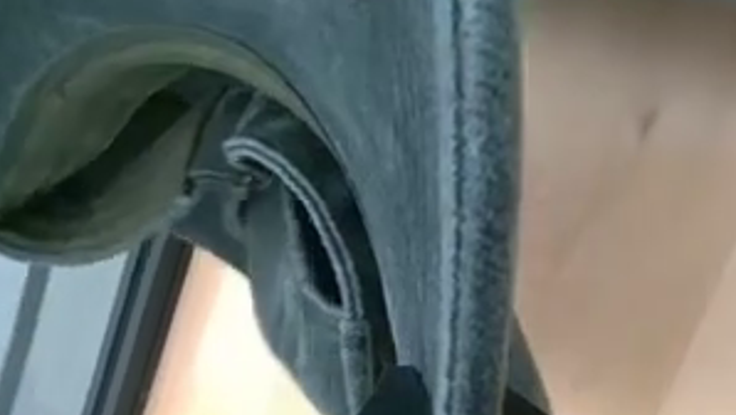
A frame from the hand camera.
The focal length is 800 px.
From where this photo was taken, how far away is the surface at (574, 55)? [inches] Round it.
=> 11
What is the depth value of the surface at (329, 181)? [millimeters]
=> 153
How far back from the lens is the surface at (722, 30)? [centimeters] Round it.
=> 26
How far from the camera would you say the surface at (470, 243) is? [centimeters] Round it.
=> 7
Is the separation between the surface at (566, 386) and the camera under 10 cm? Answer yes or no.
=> no
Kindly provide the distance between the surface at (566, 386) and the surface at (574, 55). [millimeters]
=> 115
